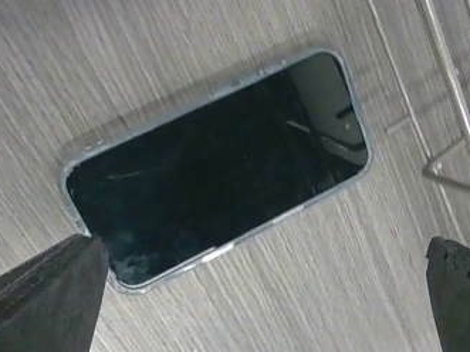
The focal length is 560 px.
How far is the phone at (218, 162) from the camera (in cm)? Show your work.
True size ≈ 7.1 cm
Edge pixels: (193, 107), (252, 233)
Size in the image = √((252 − 193)² + (233 − 107)²) = 139 px
Depth = focal length × true size ÷ size in the image = 560 × 7.1 ÷ 139 = 28.6 cm
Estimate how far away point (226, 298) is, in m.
0.300
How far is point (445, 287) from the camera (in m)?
0.136
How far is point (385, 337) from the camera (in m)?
0.348
